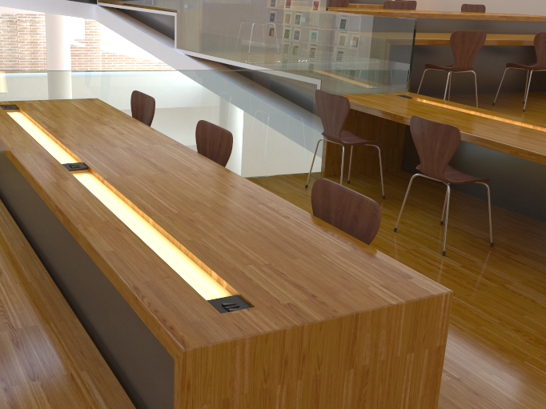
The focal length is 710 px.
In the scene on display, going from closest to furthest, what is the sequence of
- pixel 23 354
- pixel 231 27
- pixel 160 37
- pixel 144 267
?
pixel 144 267, pixel 23 354, pixel 231 27, pixel 160 37

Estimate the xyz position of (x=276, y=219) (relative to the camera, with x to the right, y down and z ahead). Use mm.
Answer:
(12, 50, 2337)

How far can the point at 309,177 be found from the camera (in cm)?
492

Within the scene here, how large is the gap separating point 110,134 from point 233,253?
165cm

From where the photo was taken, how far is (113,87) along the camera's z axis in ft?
14.8

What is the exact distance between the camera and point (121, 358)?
6.34 ft

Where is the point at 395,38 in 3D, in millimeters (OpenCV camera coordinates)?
(951, -1298, 5548)

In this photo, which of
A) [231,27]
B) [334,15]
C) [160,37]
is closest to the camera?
[334,15]

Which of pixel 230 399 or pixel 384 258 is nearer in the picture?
pixel 230 399

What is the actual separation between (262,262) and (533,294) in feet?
6.29

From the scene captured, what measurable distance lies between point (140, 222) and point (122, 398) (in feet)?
2.10

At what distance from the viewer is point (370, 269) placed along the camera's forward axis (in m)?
1.96

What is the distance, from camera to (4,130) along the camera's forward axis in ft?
11.3

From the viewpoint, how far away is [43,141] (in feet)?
11.0

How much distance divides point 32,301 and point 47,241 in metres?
0.32

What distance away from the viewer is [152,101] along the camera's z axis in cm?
401

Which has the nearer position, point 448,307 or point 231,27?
point 448,307

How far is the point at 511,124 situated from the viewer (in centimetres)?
432

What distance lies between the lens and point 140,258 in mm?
1953

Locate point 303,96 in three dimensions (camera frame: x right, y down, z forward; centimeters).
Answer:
(22, -78, 513)

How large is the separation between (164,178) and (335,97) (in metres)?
2.03

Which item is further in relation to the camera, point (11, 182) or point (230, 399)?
point (11, 182)

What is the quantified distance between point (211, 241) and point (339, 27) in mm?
4352
